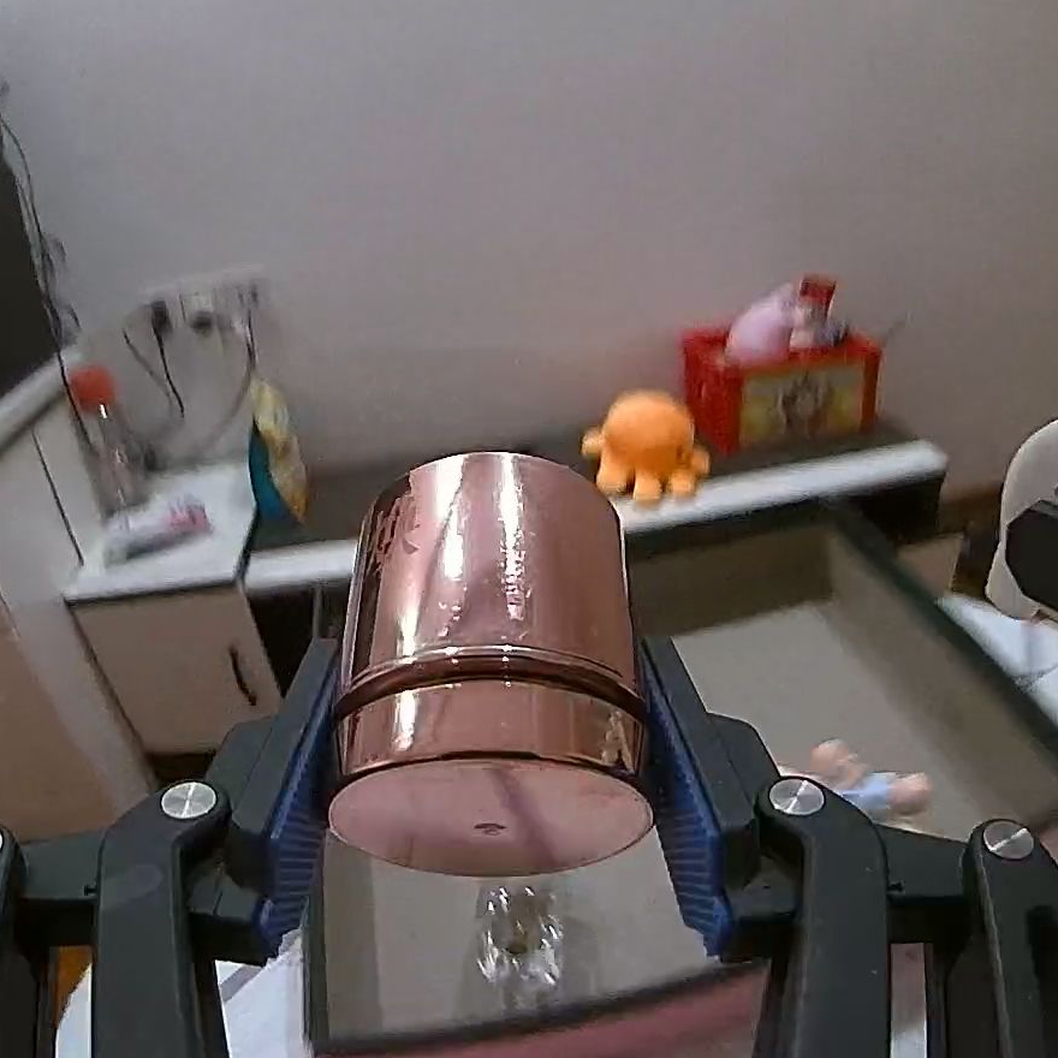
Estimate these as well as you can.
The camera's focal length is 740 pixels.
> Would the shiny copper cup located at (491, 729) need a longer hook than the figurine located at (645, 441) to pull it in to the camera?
no
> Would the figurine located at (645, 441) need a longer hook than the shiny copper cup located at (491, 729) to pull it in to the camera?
yes
